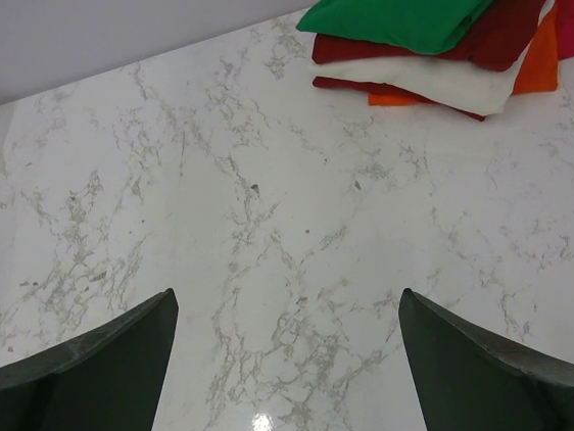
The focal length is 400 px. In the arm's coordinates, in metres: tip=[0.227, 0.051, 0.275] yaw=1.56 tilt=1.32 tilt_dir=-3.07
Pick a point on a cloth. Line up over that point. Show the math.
Cloth: at (423, 26)
Going straight down, the gripper lands at: (370, 382)
Gap right in the image: about 0.091 m
Gap up in the image: about 0.296 m
Image right, in the arm's axes = (cos(yaw), sin(yaw)) = (cos(1.56), sin(1.56)) = (0.011, 1.000)
Image up, in the arm's axes = (-sin(yaw), cos(yaw)) = (-1.000, 0.011)
Move = gap right * image right + gap up * image up = 0.091 * (0.011, 1.000) + 0.296 * (-1.000, 0.011) = (-0.295, 0.094) m
Target = tip + move = (0.227, 0.051) + (-0.295, 0.094) = (-0.068, 0.145) m
Distance to move = sqrt((-0.295)^2 + 0.094^2) = 0.310 m
Lined up already (within 0.02 m)? 0.310 >= 0.02, so no
